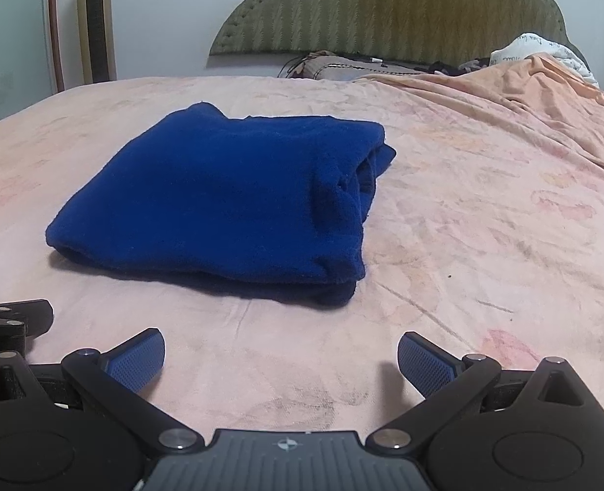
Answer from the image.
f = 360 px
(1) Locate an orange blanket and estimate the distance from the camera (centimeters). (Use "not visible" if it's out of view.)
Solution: x=559, y=116, 53.5 centimeters
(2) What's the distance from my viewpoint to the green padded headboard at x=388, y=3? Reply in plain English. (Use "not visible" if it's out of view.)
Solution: The green padded headboard at x=388, y=3 sits about 127.3 centimeters away.
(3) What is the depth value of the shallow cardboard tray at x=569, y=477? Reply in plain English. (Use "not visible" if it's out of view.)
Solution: not visible
